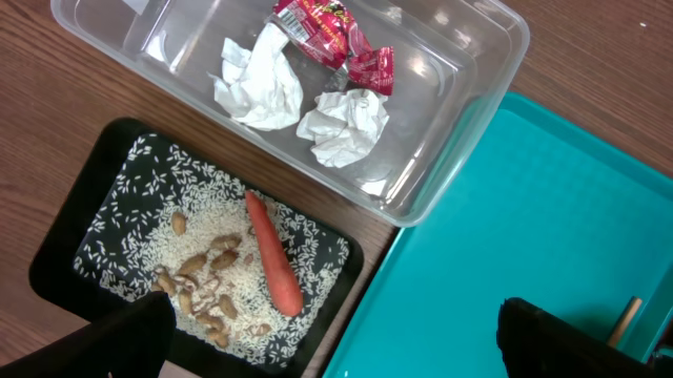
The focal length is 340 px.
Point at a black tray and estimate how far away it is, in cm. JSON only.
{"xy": [74, 292], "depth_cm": 34.4}
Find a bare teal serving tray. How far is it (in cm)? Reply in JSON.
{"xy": [545, 230], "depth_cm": 36.8}
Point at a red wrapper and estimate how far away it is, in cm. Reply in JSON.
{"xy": [317, 21], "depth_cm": 31.7}
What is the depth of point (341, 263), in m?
0.359
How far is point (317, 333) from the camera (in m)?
0.359
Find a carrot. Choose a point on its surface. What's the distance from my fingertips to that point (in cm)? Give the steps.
Where the fingertips would meet: at (334, 310), depth ~ 9.5 cm
Carrot: at (281, 279), depth ~ 32.8 cm
Forward = object depth - fingertip depth = 32.8 - 9.5 = 23.3 cm
Right of the fingertips ~ -5.4 cm
Down from the fingertips ~ 5.3 cm
Total distance = sqrt(forward**2 + right**2 + down**2) = sqrt(23.3**2 + (-5.4)**2 + 5.3**2) = 24.5 cm
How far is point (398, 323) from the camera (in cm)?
36.5
